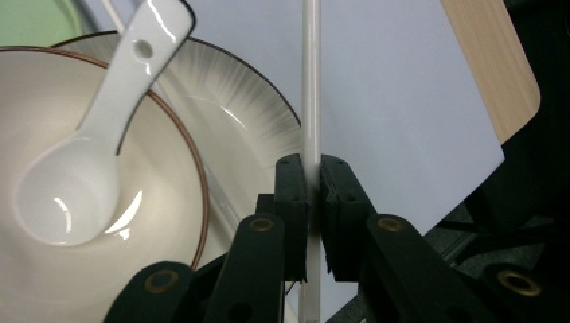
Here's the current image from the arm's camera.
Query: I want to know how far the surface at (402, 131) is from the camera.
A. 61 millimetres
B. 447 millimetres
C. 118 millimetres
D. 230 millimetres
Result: D. 230 millimetres
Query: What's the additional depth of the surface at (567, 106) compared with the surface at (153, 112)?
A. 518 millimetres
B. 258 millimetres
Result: A. 518 millimetres
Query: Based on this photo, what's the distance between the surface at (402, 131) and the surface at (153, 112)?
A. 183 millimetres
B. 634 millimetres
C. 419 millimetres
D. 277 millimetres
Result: A. 183 millimetres
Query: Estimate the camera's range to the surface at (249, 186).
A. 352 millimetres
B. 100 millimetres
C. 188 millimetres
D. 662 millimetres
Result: C. 188 millimetres
